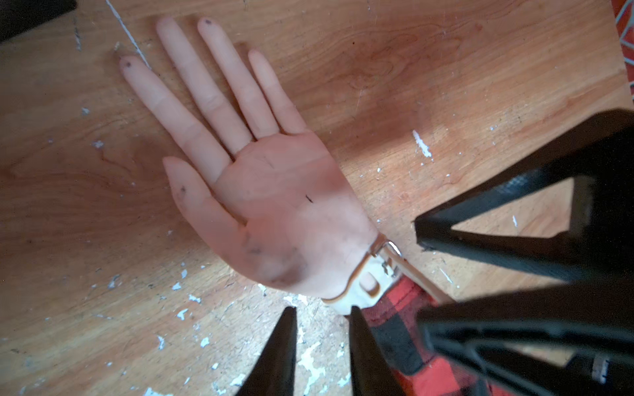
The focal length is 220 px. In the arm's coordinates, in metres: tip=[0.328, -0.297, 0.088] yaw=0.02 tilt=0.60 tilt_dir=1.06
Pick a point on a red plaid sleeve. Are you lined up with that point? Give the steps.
Red plaid sleeve: pixel (428, 376)
Going straight down, the gripper lands at: (300, 287)
Gap right in the picture ≈ 0.067 m
Gap up in the picture ≈ -0.046 m
Picture right, in the arm's axes = (cos(yaw), sin(yaw)) = (cos(0.02), sin(0.02)) = (1.000, 0.020)
Picture up, in the arm's axes = (-sin(yaw), cos(yaw)) = (-0.020, 1.000)
Move = gap right * picture right + gap up * picture up = 0.067 * (1.000, 0.020) + (-0.046) * (-0.020, 1.000) = (0.068, -0.045) m
Goal = tip + move = (0.328, -0.297) + (0.068, -0.045) = (0.396, -0.342) m
Length of the move = sqrt(0.068^2 + (-0.045)^2) = 0.082 m
Lined up (within 0.02 m)? 0.082 >= 0.02, so no
